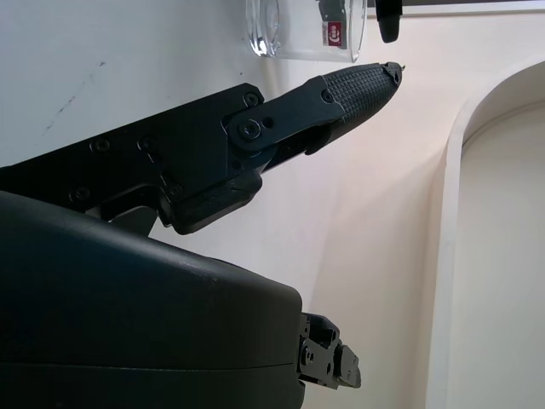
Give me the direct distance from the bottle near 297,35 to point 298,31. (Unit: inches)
0.1
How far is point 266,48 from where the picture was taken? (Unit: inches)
10.7
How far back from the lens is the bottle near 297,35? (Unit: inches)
10.3
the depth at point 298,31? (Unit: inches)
10.2
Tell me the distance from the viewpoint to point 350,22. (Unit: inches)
9.9
